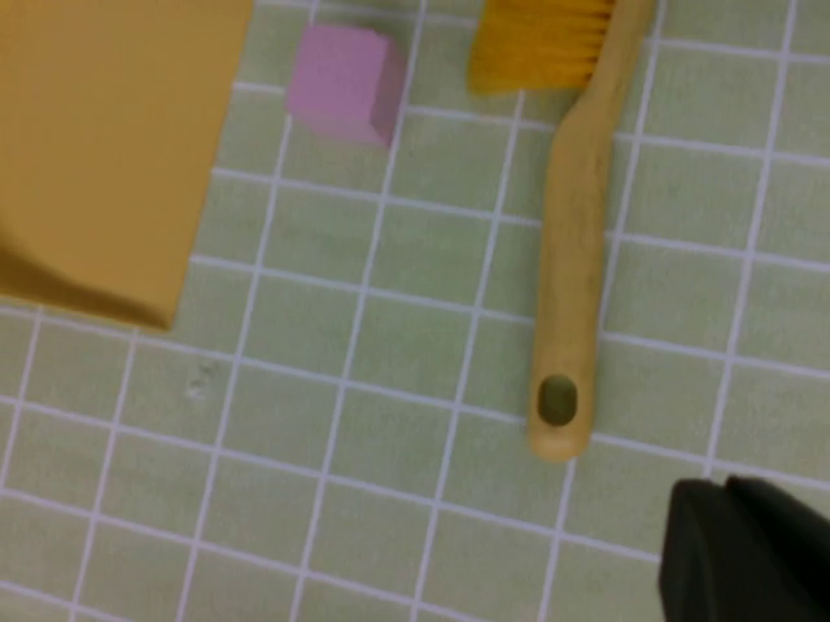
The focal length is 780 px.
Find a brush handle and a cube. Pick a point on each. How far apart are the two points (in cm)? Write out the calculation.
Brush handle: at (563, 372), depth ≈ 28.3 cm
Cube: at (350, 70), depth ≈ 29.4 cm
Offset across the image ≈ 13.6 cm
Depth offset = 29.4 − 28.3 = 1.1 cm
Total distance = √(offset across the image² + depth offset²) = √(13.6² + 1.1²) = 13.6 cm
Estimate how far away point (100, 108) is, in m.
0.35
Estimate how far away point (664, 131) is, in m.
0.30
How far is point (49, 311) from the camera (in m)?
0.35
